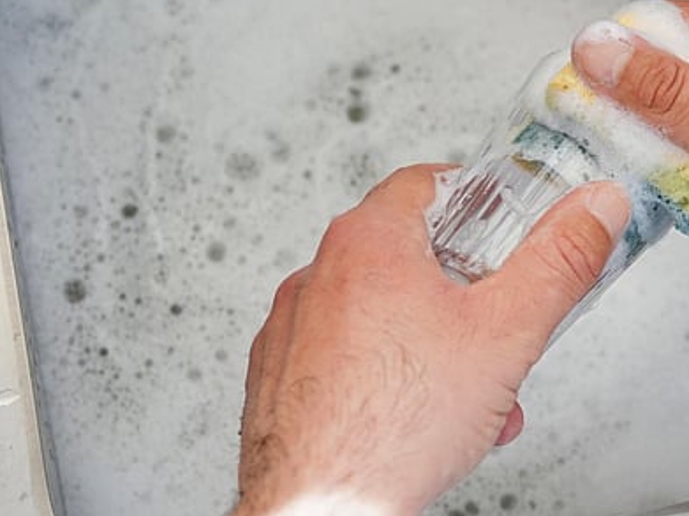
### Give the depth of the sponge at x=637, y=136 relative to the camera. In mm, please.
The sponge at x=637, y=136 has a depth from the camera of 739 mm.

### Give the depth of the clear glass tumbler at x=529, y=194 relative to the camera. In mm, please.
The clear glass tumbler at x=529, y=194 has a depth from the camera of 743 mm.

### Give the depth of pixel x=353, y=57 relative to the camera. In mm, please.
Pixel x=353, y=57 has a depth from the camera of 910 mm.

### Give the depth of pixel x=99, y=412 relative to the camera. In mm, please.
Pixel x=99, y=412 has a depth from the camera of 828 mm.

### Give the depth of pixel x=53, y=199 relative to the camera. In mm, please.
Pixel x=53, y=199 has a depth from the camera of 856 mm.

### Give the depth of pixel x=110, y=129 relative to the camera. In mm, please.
Pixel x=110, y=129 has a depth from the camera of 873 mm.

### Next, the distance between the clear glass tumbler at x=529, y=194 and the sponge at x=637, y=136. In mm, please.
The clear glass tumbler at x=529, y=194 and the sponge at x=637, y=136 sit about 45 mm from each other.

